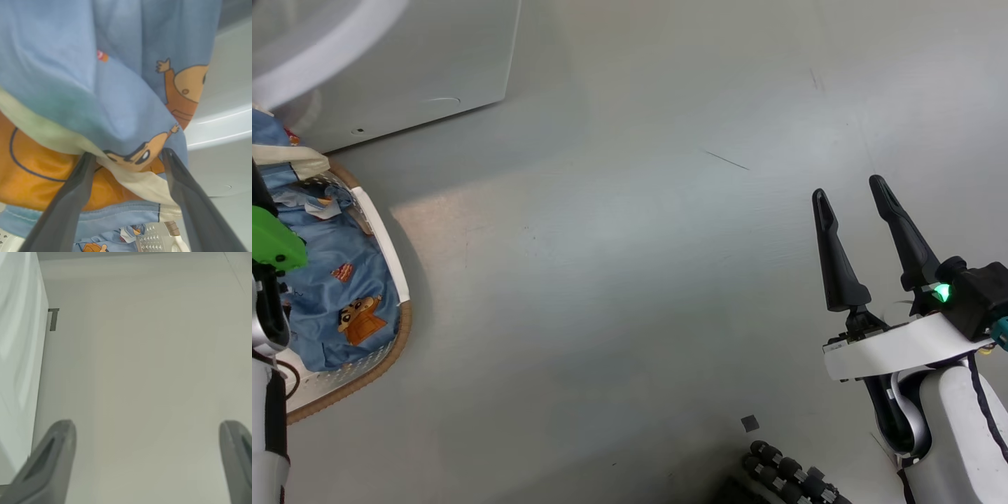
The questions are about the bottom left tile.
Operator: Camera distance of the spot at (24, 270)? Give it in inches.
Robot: 23.6 inches
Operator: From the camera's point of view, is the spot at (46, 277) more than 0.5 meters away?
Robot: Yes
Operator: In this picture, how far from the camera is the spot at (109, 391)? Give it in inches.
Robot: 25.5 inches
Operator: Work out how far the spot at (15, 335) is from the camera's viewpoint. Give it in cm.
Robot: 50.2 centimeters
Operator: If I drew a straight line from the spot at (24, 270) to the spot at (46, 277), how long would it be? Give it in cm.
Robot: 34.0 centimeters
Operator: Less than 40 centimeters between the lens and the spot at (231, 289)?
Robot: No
